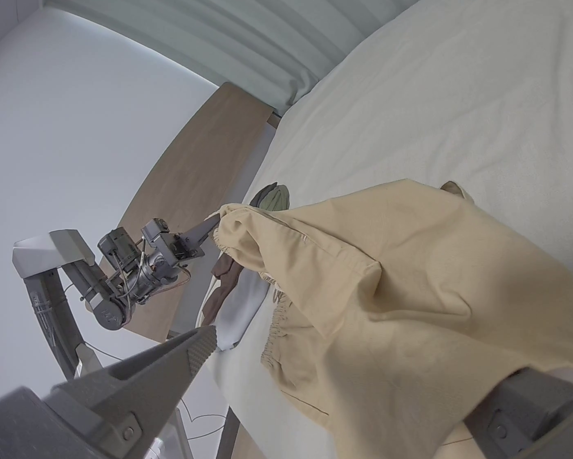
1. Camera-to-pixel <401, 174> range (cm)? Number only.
25.6
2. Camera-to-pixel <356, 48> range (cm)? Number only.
81.8
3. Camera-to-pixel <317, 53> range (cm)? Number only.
95.0
